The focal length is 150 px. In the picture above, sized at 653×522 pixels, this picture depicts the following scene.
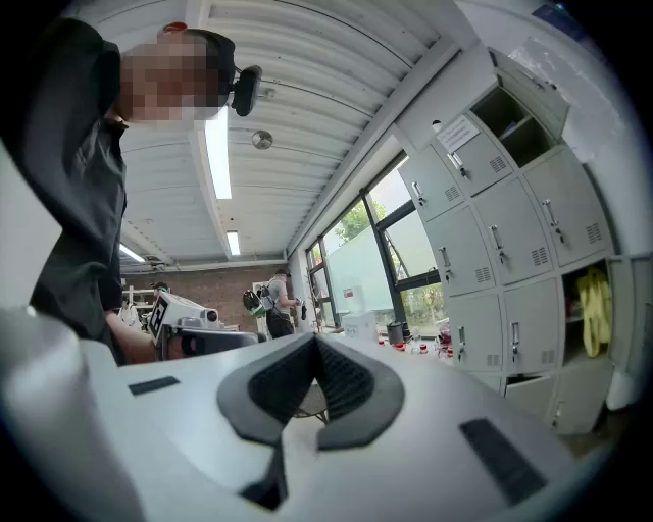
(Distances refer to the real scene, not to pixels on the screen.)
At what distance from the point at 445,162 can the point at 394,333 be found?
1.86 metres

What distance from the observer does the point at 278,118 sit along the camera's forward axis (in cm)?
161.1

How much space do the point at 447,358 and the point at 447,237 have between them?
1.01 meters

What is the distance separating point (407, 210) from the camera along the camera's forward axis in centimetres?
178.9

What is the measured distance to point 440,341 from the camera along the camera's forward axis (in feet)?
4.12

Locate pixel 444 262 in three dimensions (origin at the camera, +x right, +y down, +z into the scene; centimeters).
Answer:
(74.5, 1.7, 80.7)

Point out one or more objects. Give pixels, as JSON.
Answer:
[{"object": "lockers", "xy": [510, 236]}]

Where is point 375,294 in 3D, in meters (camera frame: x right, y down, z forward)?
(0.869, 0.569, 2.436)

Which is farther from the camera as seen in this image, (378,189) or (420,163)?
(378,189)

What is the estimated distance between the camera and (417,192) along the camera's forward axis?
3.032 feet

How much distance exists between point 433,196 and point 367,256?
177.7 centimetres

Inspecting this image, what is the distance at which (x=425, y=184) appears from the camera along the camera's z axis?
33.84 inches

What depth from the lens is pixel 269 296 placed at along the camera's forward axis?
118.22 inches

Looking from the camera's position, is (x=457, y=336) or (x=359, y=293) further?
(x=359, y=293)

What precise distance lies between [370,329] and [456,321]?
4.164 feet

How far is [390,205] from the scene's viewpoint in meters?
2.09

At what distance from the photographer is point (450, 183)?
0.71 m
